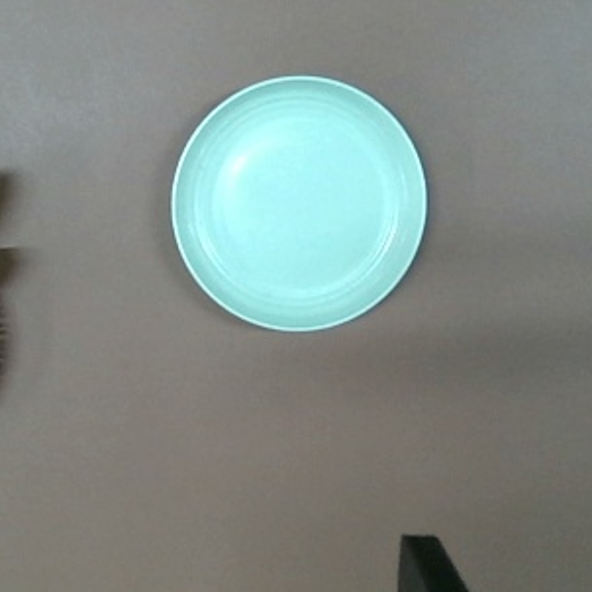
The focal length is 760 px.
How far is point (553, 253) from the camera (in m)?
0.621
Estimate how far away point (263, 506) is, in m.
0.665
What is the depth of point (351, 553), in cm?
67.0
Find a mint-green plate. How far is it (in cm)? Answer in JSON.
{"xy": [298, 202], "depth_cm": 61.5}
